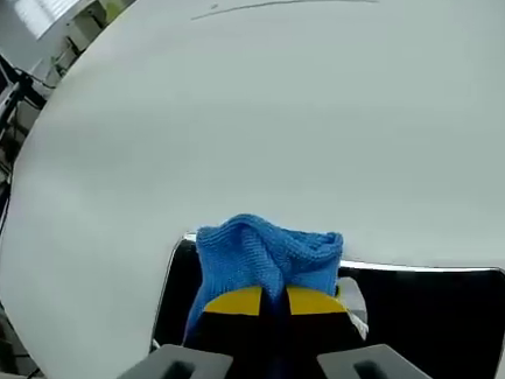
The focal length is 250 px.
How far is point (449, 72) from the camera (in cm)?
17.0
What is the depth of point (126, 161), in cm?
21.6
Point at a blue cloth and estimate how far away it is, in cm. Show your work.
Location: (243, 253)
Edges: (244, 214), (265, 292)
Apparent span = √((265 − 244)² + (292 − 214)²) = 81 px
Physical span ≈ 3.8 cm
Depth = focal length × physical span ÷ apparent span = 250 × 3.8 ÷ 81 = 11.7 cm
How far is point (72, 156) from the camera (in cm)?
25.7
